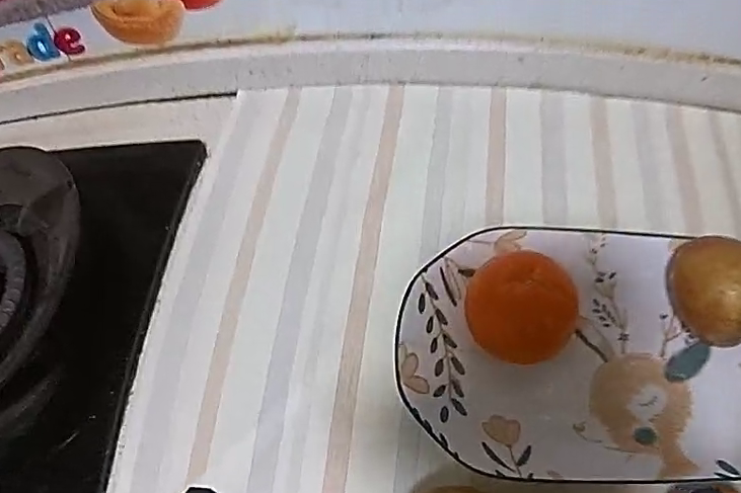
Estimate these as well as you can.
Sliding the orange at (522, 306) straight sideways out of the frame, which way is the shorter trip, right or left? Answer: right
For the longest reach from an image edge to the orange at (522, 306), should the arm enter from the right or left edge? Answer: left
